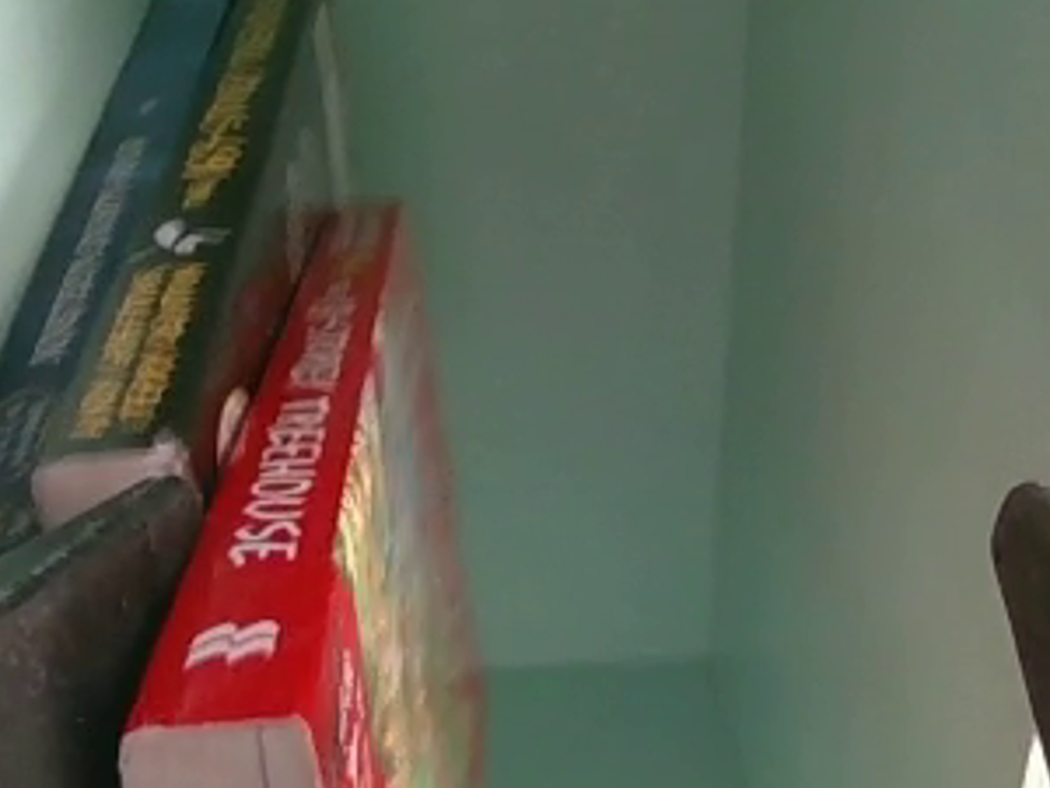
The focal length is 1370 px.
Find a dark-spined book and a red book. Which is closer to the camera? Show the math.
Dark-spined book: pixel (152, 408), depth ≈ 16.6 cm
Red book: pixel (309, 723), depth ≈ 11.7 cm
Compare the depths: 11.7 < 16.6
Closer to the camera: red book
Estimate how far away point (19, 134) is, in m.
0.194
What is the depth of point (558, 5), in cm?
35.1
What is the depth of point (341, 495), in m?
0.154
